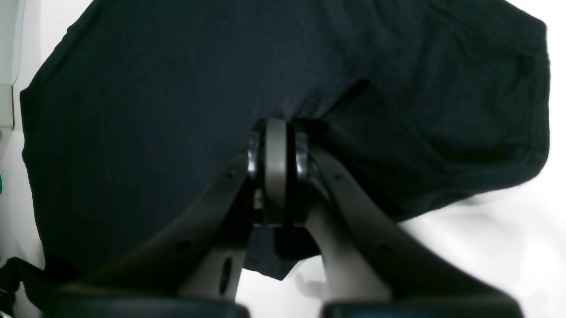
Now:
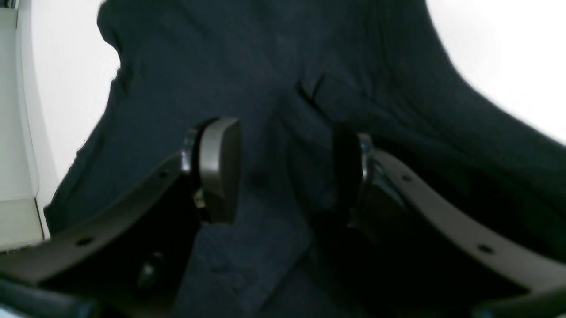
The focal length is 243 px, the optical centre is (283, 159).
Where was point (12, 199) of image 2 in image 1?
out of view
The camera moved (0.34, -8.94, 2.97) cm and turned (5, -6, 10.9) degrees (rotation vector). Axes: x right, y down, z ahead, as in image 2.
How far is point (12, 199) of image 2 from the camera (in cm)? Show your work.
Same point in image 1: out of view, so can't triangulate
Estimated depth ~ 50.2 cm
